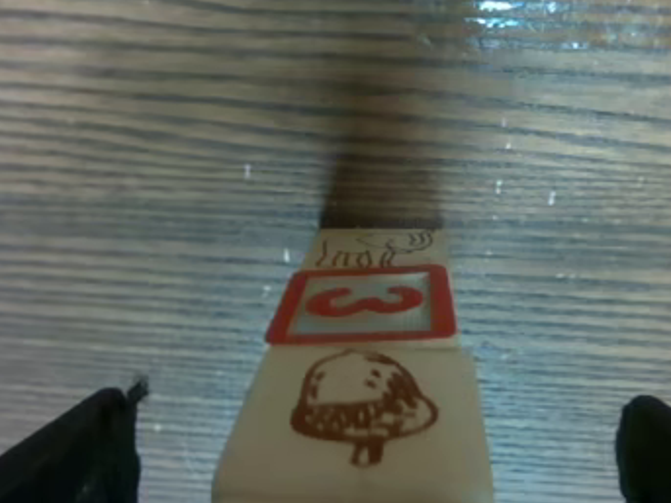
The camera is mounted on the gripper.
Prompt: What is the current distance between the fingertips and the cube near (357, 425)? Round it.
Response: around 2 cm

